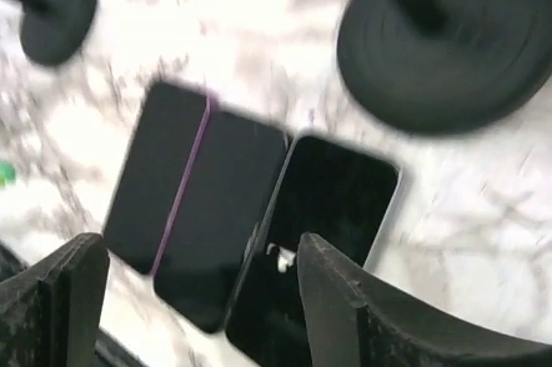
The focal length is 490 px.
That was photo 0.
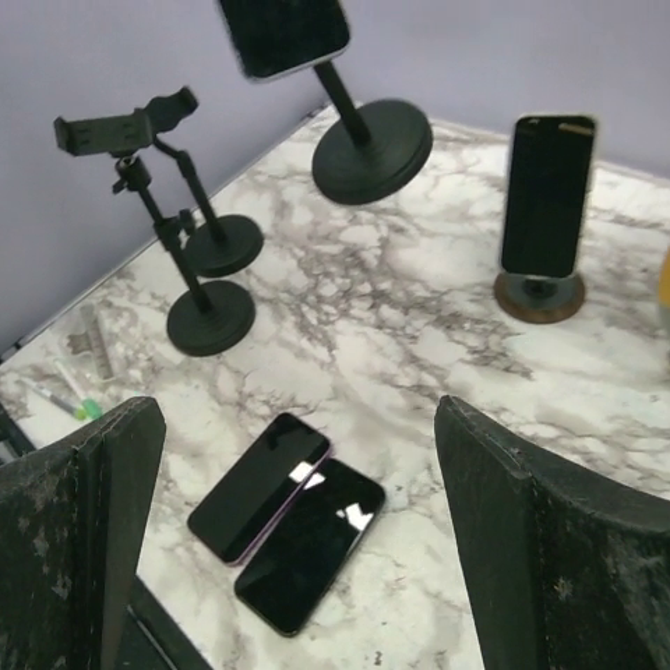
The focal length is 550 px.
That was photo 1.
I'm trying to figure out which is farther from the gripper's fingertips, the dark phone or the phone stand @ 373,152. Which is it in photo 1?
The dark phone.
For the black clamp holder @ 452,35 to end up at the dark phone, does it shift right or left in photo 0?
Left.
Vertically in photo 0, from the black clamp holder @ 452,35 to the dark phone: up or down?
Down.
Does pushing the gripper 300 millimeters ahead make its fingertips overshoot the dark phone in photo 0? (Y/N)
Y.
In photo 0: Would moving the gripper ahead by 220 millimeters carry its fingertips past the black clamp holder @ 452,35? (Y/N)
Y.
